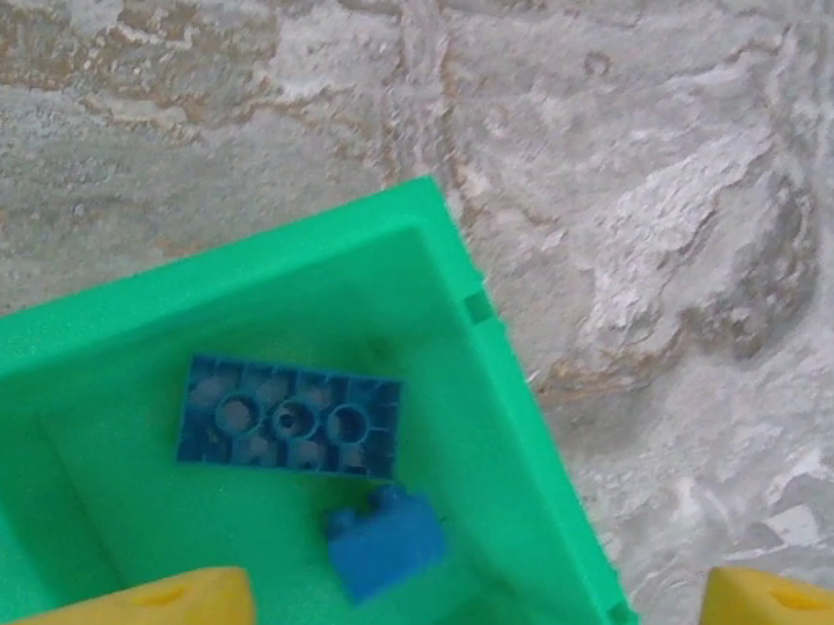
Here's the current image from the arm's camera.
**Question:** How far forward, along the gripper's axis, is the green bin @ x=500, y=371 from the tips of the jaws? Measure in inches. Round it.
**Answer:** 3in

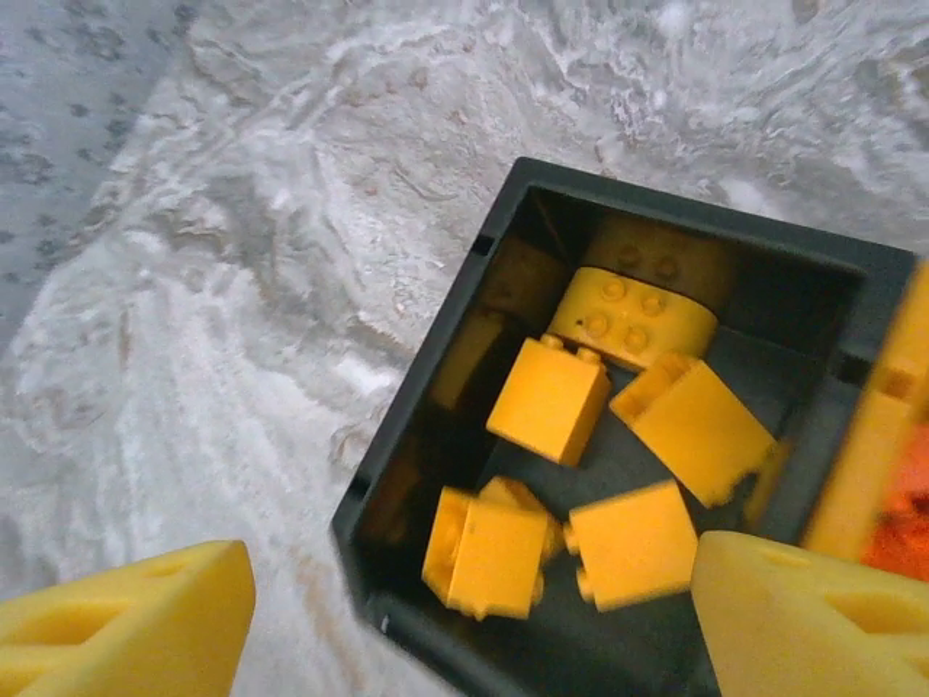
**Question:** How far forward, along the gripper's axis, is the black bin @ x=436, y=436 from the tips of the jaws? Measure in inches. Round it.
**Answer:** 4in

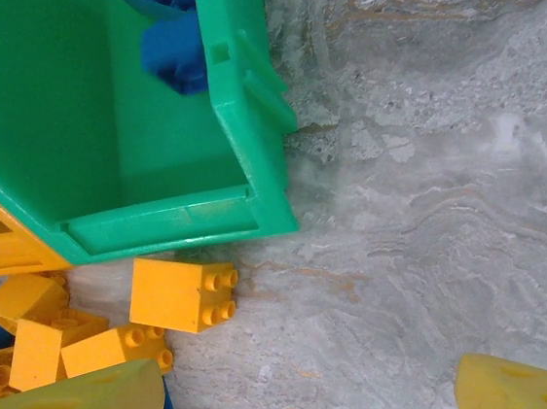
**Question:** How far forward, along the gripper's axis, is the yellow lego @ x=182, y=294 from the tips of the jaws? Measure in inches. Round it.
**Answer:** 3in

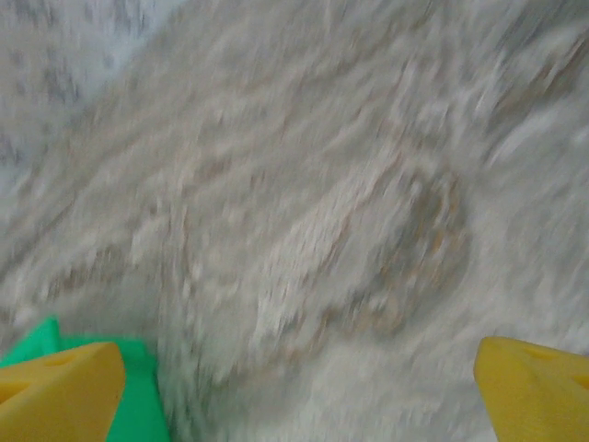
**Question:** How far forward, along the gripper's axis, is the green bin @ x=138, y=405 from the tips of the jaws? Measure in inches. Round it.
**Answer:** 4in

